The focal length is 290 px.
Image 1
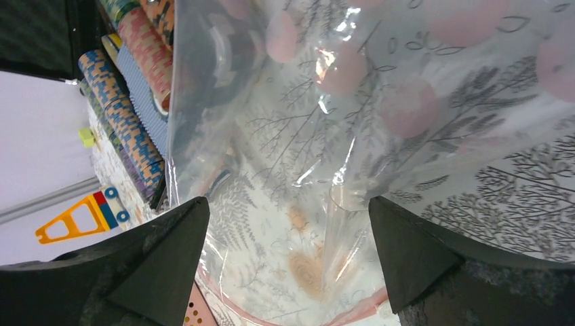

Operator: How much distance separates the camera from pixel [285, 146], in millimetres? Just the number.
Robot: 202
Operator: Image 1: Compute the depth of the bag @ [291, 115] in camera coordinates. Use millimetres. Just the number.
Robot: 187
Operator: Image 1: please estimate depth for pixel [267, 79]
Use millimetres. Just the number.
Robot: 191
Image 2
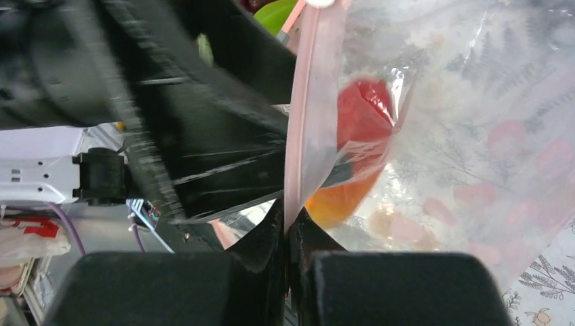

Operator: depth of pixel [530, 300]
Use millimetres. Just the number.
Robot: 278
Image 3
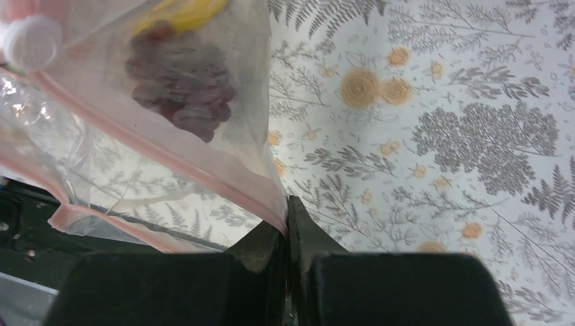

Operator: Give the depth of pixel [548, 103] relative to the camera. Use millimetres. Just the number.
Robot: 320
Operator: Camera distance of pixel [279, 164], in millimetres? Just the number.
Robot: 364
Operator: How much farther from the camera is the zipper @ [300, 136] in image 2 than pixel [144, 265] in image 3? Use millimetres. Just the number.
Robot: 84
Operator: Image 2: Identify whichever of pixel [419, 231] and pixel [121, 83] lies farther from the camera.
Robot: pixel [419, 231]
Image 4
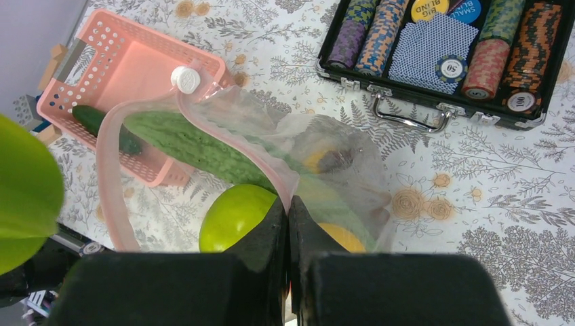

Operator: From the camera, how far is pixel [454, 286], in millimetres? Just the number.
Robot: 31
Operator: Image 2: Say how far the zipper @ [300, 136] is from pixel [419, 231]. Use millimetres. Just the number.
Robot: 270
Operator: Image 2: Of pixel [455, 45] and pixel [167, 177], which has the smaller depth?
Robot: pixel [167, 177]
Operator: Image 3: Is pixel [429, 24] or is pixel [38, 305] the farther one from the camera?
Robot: pixel [38, 305]
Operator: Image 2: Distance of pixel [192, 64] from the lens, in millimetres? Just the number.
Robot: 95
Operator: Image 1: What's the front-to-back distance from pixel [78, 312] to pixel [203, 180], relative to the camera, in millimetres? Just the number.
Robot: 230
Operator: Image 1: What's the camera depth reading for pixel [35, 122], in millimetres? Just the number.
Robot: 583
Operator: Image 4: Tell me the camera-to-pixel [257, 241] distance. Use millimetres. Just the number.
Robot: 87
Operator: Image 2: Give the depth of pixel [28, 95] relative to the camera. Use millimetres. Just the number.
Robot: 129
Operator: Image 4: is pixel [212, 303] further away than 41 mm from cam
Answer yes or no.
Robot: no
